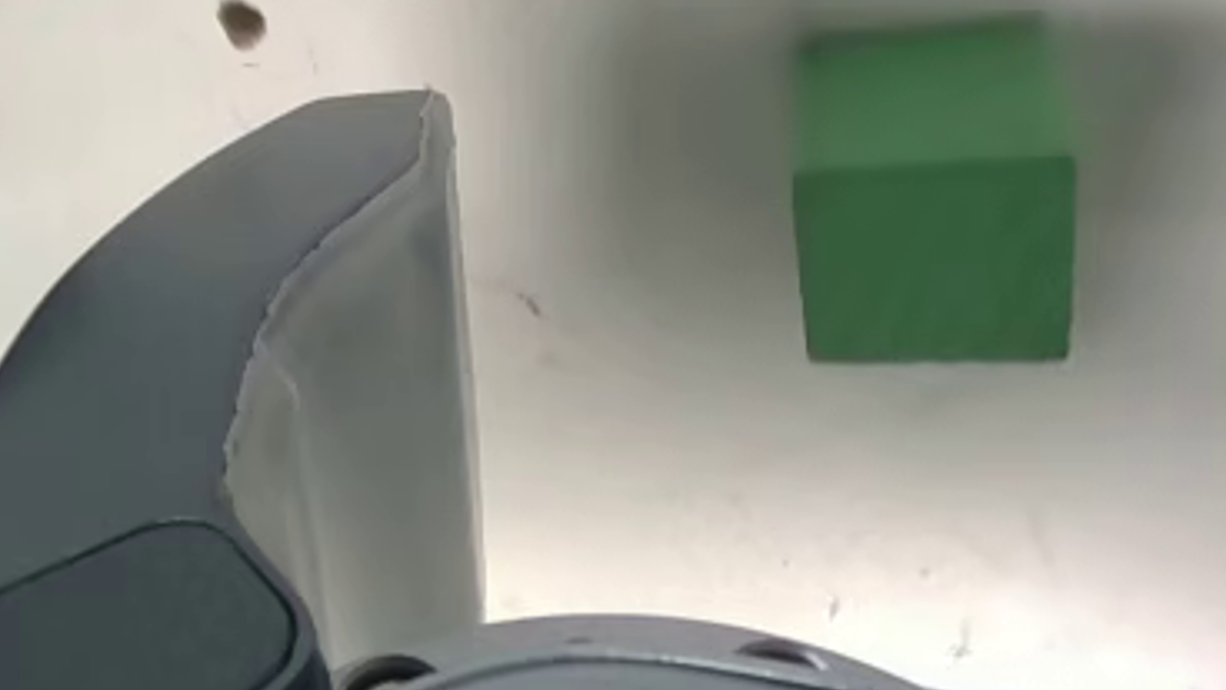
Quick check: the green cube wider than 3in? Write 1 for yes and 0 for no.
0

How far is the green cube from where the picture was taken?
7in

